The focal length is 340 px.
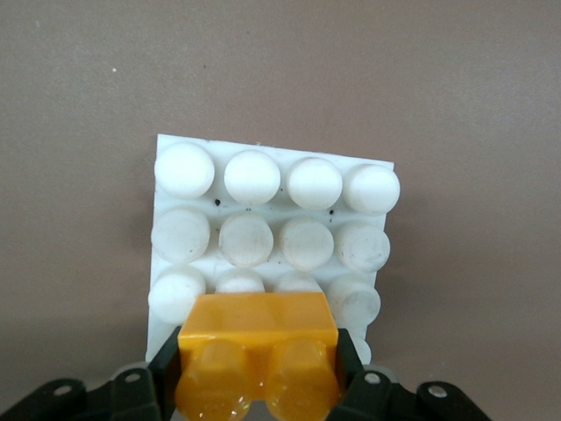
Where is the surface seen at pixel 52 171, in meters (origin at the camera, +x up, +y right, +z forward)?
(0.022, -0.116, 0.170)

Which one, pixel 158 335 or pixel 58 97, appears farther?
pixel 158 335

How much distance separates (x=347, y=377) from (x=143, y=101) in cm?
15.7

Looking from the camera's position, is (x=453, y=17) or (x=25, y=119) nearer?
(x=25, y=119)

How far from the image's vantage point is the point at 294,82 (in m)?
0.181

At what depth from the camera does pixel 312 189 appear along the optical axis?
0.170 meters

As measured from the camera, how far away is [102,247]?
7.12 inches

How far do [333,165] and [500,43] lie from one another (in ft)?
0.415

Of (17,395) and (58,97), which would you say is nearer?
(58,97)

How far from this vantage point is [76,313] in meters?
0.185

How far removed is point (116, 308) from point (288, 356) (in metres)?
0.114

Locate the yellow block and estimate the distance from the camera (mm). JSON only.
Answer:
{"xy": [259, 363], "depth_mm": 131}

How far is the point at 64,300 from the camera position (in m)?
0.183

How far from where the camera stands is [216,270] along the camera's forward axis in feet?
0.591

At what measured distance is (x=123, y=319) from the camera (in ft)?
0.624

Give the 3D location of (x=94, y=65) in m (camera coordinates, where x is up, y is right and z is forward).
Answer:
(0.073, -0.092, 0.164)

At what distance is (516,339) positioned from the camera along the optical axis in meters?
0.238

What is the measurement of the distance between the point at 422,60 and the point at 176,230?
6.41 inches
